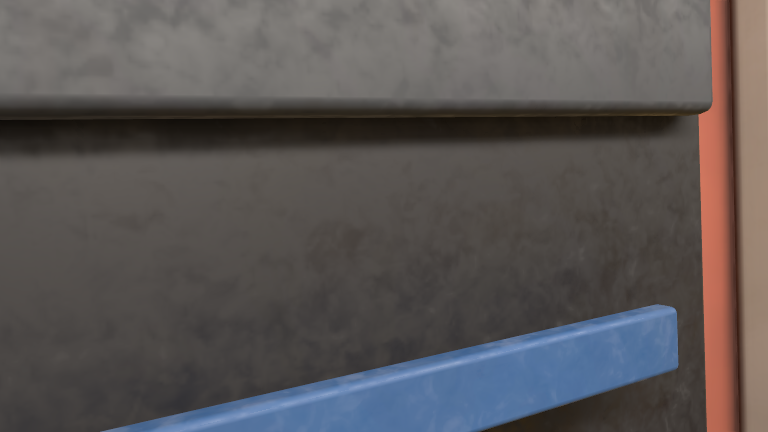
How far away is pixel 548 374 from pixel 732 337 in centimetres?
102.4

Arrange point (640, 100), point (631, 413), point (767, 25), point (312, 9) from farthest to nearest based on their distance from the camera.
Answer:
point (767, 25)
point (631, 413)
point (640, 100)
point (312, 9)

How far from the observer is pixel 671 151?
1026mm

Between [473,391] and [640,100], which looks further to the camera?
[640,100]

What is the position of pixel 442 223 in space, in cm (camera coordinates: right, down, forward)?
(8.3, 1.1, 80.7)

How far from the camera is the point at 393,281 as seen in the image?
0.774 meters

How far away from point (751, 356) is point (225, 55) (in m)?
1.478

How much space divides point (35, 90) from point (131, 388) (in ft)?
1.069

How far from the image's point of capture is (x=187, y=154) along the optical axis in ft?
2.125

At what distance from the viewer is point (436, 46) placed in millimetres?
724

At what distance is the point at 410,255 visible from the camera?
30.90 inches

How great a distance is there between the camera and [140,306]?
2.066 ft

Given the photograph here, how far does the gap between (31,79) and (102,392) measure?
33.0 cm

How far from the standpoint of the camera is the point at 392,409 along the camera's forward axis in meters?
0.641

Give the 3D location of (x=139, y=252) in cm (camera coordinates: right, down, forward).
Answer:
(-27.0, 4.0, 62.8)

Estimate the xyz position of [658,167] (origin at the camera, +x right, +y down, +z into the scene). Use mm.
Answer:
(488, -86, 1012)

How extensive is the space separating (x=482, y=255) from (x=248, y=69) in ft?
1.404

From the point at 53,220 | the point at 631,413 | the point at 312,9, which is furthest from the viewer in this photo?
the point at 631,413

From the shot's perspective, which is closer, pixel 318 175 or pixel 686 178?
pixel 318 175

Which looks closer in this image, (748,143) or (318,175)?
(318,175)

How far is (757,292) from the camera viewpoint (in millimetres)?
1414

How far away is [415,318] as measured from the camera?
0.791m

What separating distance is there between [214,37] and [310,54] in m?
0.107
